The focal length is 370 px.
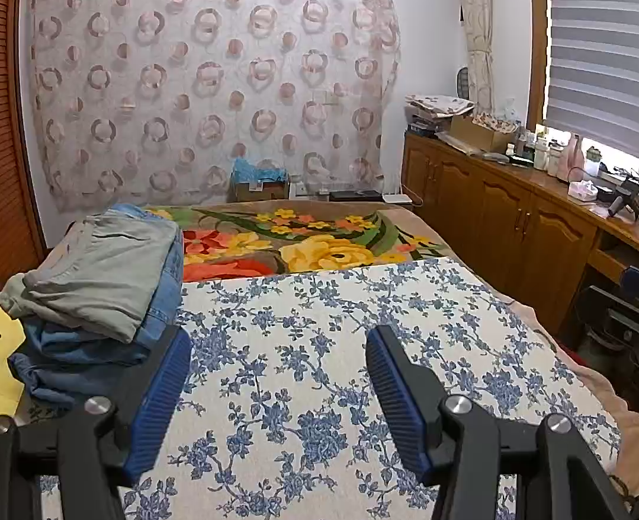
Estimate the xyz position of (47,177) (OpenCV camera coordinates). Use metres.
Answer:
(-1.661, -0.490, 1.735)

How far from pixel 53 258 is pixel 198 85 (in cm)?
132.0

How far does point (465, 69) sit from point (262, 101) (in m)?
1.406

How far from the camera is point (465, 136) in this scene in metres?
1.837

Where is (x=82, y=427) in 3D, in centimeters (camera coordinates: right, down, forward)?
(-5.0, 3.8, 6.1)

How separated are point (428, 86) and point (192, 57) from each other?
5.090 feet

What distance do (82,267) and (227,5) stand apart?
195.9 cm

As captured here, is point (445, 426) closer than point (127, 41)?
Yes

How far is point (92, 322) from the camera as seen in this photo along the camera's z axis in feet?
0.940

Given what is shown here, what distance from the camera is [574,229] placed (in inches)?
46.91

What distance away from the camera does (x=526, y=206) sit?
1439 millimetres

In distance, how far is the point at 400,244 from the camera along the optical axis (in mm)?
1322

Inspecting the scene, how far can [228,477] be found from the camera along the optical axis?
27.3 centimetres

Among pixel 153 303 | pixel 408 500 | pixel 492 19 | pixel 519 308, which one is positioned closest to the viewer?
pixel 408 500

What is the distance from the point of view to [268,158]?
214.5 cm

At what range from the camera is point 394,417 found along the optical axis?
90mm

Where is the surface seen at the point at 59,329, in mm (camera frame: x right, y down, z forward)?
(-245, 71, 279)

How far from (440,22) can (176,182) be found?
2.073 meters

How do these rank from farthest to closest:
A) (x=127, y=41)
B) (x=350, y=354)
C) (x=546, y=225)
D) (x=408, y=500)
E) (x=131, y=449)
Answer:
(x=127, y=41) → (x=546, y=225) → (x=350, y=354) → (x=408, y=500) → (x=131, y=449)

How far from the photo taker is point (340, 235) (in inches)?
53.70

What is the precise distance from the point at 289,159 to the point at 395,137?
29.63 inches

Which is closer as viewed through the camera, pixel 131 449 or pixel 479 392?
pixel 131 449

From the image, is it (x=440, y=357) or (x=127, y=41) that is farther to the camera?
(x=127, y=41)
